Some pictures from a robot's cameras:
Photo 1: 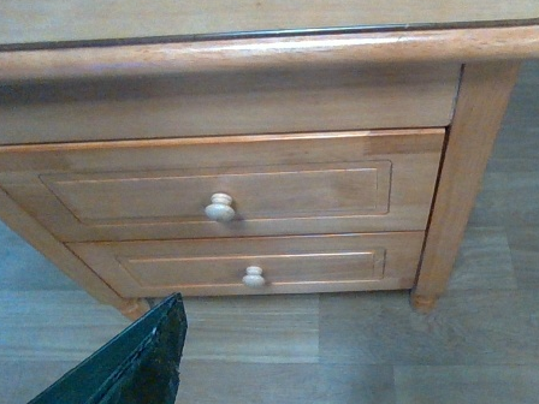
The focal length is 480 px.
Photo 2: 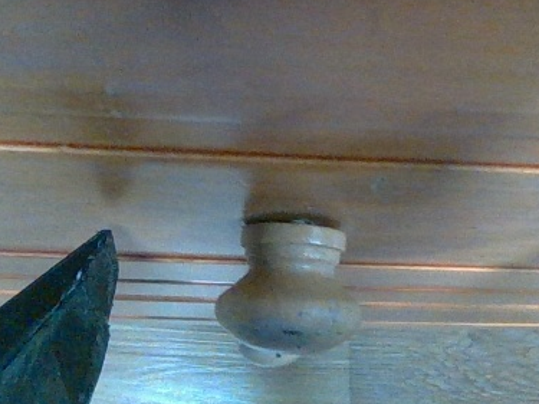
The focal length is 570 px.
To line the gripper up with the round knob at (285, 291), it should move 1.0 centimeters left and 0.0 centimeters down.
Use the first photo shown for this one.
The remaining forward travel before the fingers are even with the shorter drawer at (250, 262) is 34.7 centimeters.
